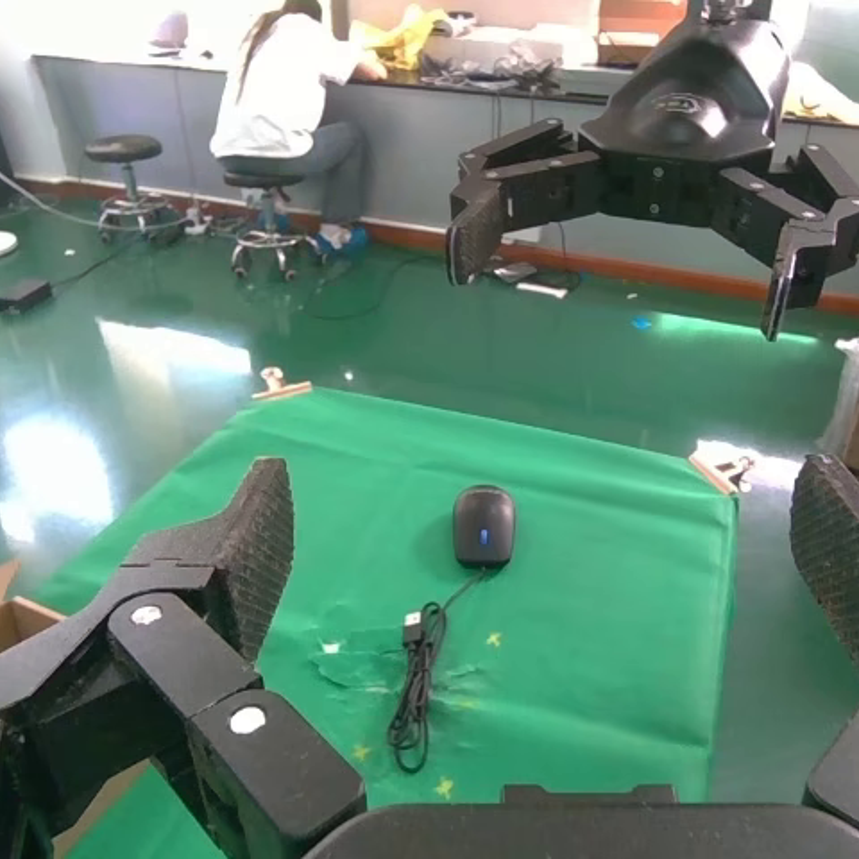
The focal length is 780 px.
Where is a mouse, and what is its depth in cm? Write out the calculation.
Location: (485, 505)
Edge pixels: (484, 485), (484, 569)
Span in pixels = 569 - 485 = 84 px
Actual span ~ 8.3 cm
Depth = focal length * actual span / span in pixels = 780 * 8.3 / 84 = 77.1 cm
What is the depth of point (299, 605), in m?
0.68
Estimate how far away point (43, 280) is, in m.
3.00
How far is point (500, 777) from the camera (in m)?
0.55
